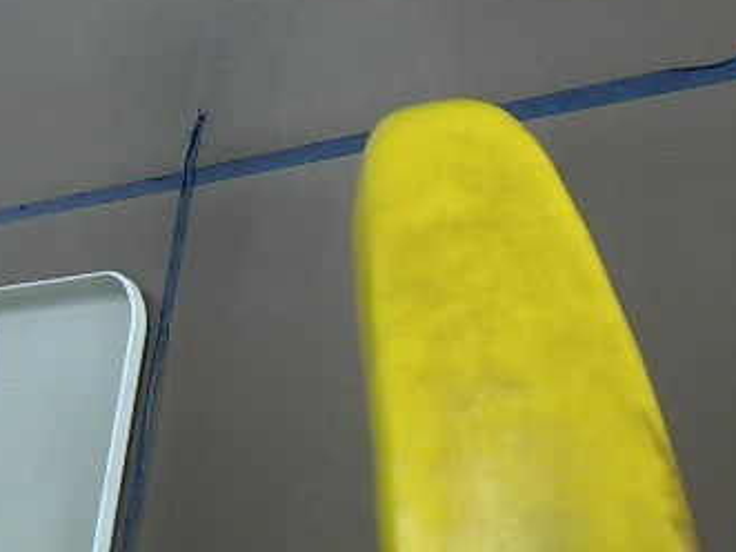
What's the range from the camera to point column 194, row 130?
Roughly 23.1 inches from the viewpoint.
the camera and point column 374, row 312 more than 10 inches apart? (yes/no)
no
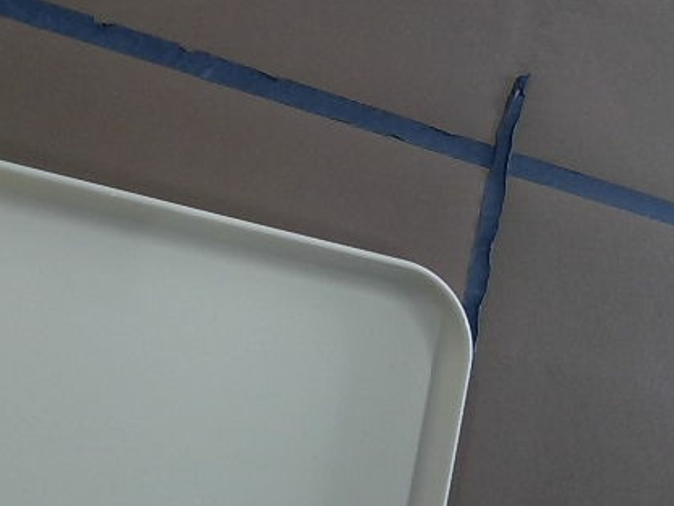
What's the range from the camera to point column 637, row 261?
Roughly 13.1 inches from the viewpoint.
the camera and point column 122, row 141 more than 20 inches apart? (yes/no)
no
